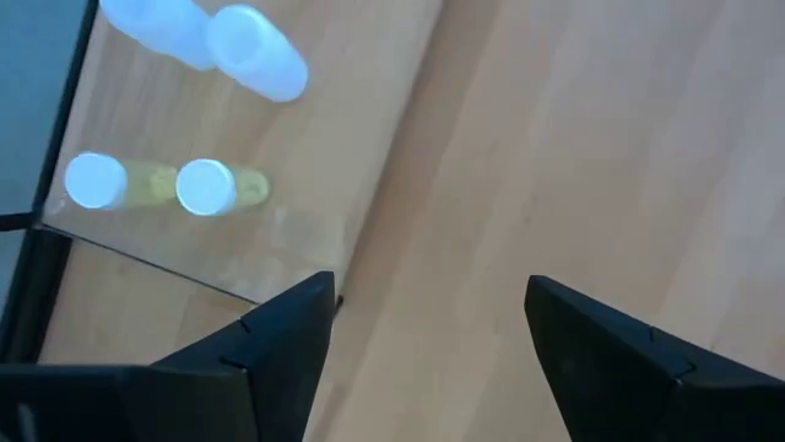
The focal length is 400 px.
### Give the horizontal offset in the image from the fingertips to the yellowish bottle located at x=218, y=188. [metres]
left 0.09 m

### Tell me the gap between the fingertips and the small bottle located at x=258, y=57. [metres]
0.14 m

### I need to line up with the white cap located at x=96, y=177. How far sideways? [metres]
left 0.15 m

### Does pointing the jaws straight at the white cap located at x=96, y=177 require an upward or a downward shift in the gripper camera image?
up

### In the approach direction, what's the distance between the fingertips and the white cap located at x=96, y=177? [metres]
0.09 m

